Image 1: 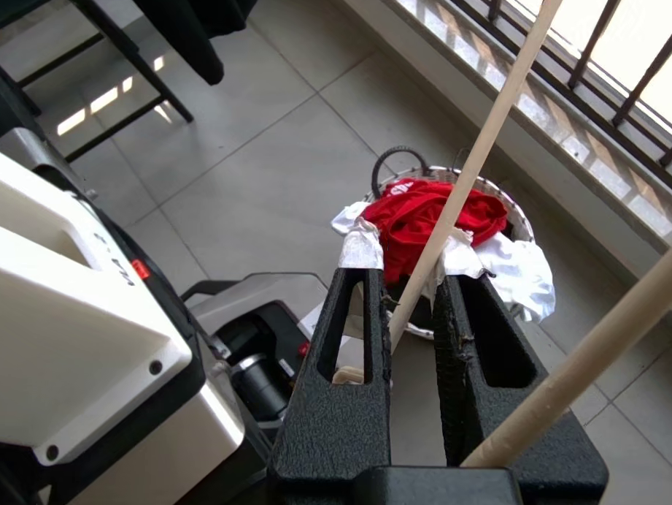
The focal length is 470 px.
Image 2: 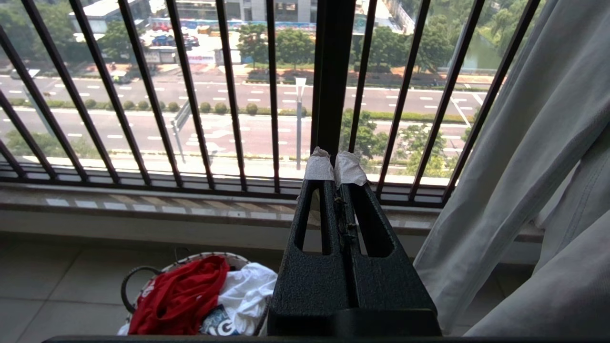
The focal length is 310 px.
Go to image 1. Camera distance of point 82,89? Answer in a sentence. That's 1.684 metres.
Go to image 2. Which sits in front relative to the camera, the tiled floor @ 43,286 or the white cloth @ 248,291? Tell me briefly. Looks like the white cloth.
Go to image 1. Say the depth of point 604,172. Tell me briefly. Maybe 1.005 metres.
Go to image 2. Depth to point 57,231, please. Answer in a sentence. It's 1.332 metres away.
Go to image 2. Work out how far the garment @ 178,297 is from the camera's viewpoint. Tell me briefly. Approximately 0.794 metres.
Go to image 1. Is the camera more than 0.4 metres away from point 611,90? yep
